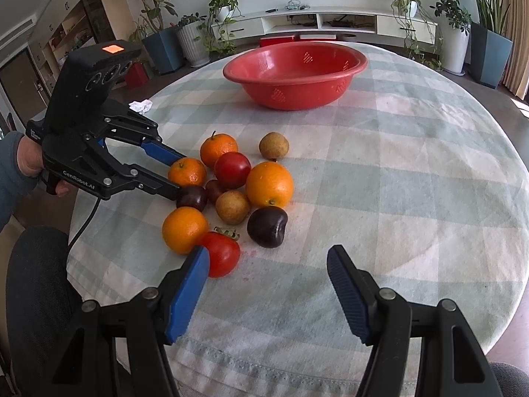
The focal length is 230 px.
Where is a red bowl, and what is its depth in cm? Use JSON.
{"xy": [296, 93], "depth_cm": 22.4}
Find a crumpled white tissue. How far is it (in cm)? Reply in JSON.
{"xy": [140, 106], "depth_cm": 35.8}
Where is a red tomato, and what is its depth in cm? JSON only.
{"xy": [221, 256], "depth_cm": 14.1}
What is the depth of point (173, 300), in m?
0.070
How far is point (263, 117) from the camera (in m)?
0.273
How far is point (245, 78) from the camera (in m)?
0.224
